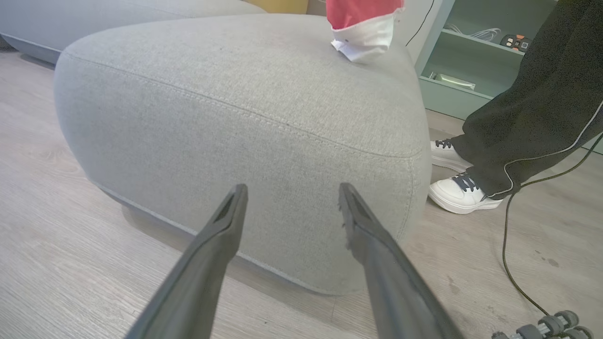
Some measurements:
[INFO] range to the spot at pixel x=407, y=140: 249 mm.
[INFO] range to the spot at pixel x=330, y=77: 290 mm.
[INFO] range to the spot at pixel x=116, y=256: 420 mm.
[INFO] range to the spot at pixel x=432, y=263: 531 mm.
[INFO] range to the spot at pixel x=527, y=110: 566 mm.
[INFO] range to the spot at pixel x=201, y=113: 249 mm.
